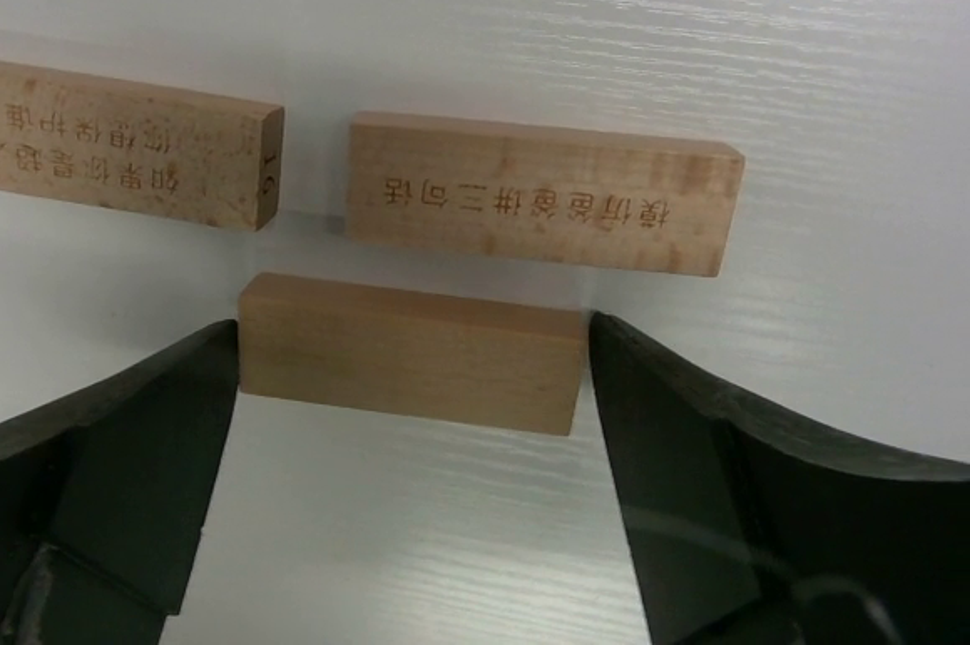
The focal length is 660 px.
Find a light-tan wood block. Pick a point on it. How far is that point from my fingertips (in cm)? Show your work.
Where the fingertips would meet: at (414, 334), depth ~ 14.9 cm
Light-tan wood block: at (191, 156), depth ~ 13.1 cm
Ahead = object depth - fingertip depth = 13.1 - 14.9 = -1.8 cm
Right of the fingertips ~ -4.4 cm
Down from the fingertips ~ -3.8 cm
Distance = sqrt(ahead**2 + right**2 + down**2) = sqrt((-1.8)**2 + (-4.4)**2 + (-3.8)**2) = 6.1 cm
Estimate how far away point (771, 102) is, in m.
0.132
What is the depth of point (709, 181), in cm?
12.4
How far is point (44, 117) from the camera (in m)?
0.131
